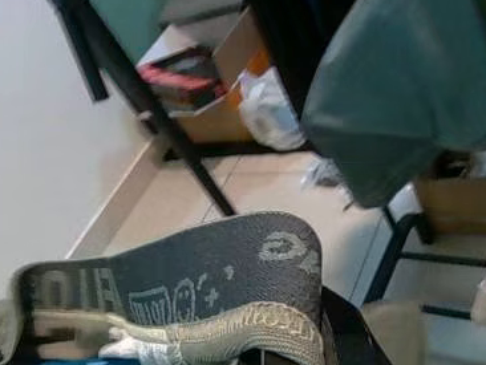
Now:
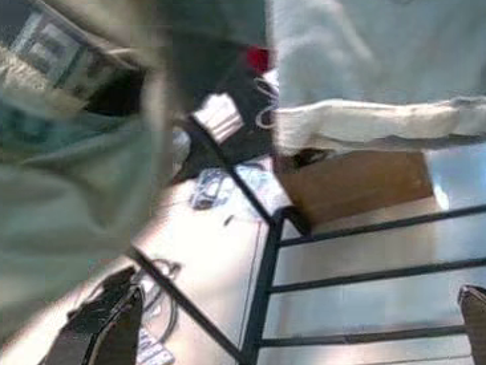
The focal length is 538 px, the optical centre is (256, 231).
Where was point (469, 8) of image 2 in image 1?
out of view
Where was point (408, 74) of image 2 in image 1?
out of view
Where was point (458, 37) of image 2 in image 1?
out of view
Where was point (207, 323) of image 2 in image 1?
hidden
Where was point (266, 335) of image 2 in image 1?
hidden
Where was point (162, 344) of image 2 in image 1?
hidden
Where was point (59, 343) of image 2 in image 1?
on the gripper
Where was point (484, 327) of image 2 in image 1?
on the gripper
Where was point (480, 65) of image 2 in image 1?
out of view
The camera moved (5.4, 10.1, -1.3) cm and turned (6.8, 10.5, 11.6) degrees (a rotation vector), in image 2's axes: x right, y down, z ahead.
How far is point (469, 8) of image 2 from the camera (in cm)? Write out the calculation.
In image 1: out of view, so can't triangulate
Estimated depth ≈ 27.6 cm
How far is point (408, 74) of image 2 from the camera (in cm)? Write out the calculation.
In image 1: out of view, so can't triangulate
Estimated depth ≈ 27.6 cm
